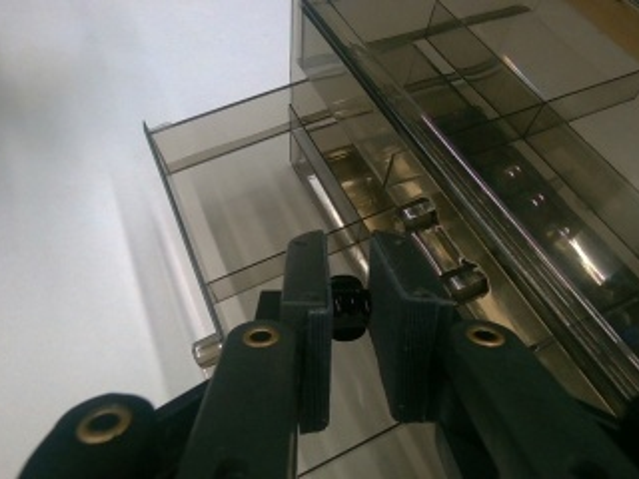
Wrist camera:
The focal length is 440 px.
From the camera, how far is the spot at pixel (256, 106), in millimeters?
199 millimeters
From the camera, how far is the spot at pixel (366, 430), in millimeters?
185 millimeters
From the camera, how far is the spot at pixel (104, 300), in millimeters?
206 millimeters
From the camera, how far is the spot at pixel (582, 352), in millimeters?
102 millimeters
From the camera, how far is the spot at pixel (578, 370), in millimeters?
105 millimeters
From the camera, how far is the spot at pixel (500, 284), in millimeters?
120 millimeters
